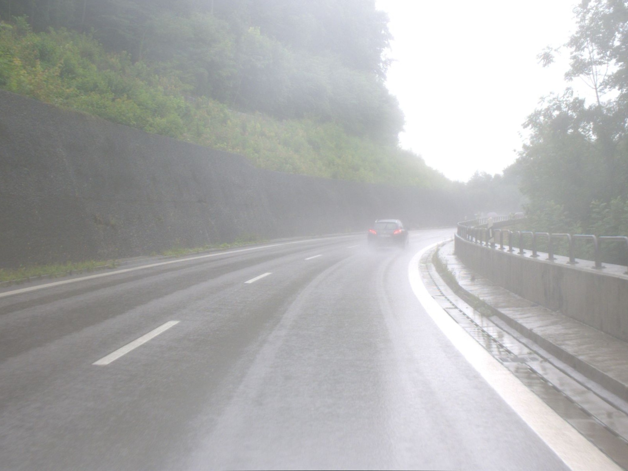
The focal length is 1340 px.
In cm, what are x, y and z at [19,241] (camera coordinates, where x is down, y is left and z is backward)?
(13, 699, -3198)

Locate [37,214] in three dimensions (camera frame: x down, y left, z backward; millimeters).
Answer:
(-531, 7102, -34639)

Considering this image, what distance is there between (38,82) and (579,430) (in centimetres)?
3491

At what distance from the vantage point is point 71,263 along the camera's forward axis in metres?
34.0

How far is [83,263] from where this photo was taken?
3495 centimetres

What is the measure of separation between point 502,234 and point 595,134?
15116mm

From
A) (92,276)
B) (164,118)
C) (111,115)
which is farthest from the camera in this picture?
(164,118)

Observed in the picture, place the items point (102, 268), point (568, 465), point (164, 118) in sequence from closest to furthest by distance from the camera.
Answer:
point (568, 465) < point (102, 268) < point (164, 118)

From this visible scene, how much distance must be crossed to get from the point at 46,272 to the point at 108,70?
4180cm

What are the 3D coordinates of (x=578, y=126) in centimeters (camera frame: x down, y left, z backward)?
(-349, -851, -4315)

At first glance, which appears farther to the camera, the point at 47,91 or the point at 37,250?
the point at 47,91

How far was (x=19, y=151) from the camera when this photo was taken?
3494cm

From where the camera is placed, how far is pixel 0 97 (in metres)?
35.1

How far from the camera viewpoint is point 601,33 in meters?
42.8

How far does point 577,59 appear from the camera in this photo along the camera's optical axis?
43386mm

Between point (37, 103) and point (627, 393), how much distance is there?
29978mm

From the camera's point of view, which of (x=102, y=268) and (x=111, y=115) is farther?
(x=111, y=115)

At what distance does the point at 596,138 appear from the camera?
43384 millimetres

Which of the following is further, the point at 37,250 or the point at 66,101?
the point at 66,101

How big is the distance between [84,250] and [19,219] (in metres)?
5.49

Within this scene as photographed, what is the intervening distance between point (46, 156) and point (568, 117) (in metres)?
16.8

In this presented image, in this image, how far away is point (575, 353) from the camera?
14074 millimetres

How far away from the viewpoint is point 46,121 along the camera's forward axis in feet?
129
